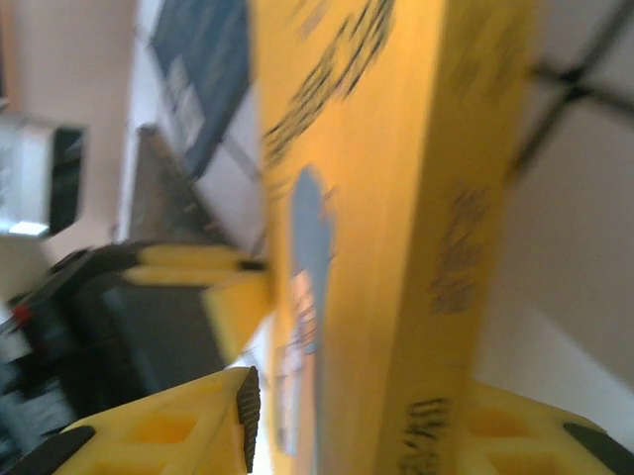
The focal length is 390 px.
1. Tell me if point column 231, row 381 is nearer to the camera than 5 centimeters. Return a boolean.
False
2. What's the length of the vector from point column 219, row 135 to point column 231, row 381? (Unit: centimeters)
It comes to 19.4 centimeters.
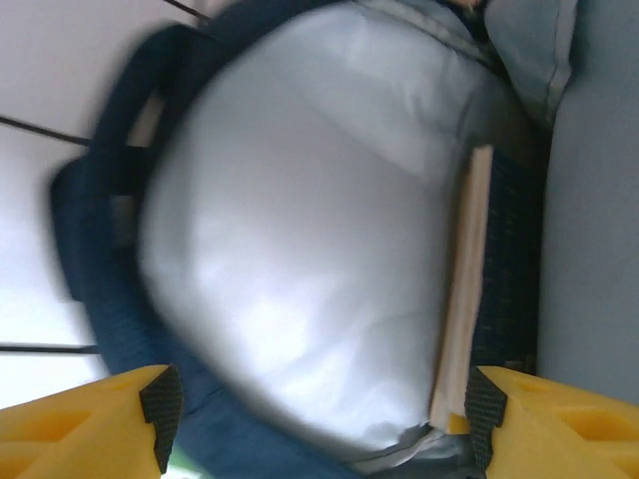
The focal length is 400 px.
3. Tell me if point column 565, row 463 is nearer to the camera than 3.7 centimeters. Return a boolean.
False
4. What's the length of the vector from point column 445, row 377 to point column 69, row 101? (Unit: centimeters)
It comes to 26.2 centimeters.
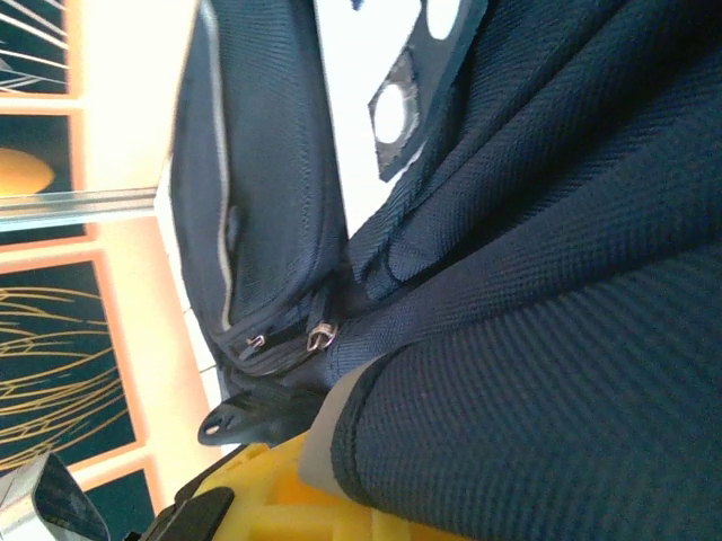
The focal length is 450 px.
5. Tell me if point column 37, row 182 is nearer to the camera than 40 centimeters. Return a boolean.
False
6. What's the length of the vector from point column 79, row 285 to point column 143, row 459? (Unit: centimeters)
It comes to 29.7 centimeters.
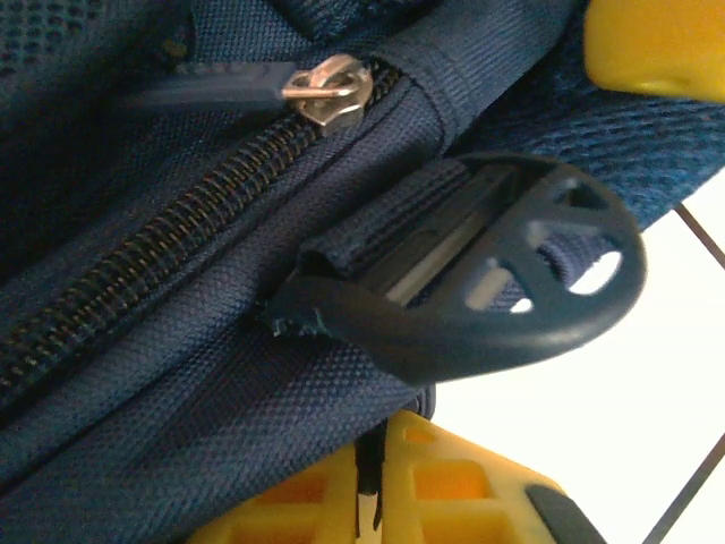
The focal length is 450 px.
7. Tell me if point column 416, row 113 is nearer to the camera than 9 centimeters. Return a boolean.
True
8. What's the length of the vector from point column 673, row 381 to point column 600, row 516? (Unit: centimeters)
It comes to 4.0 centimeters.
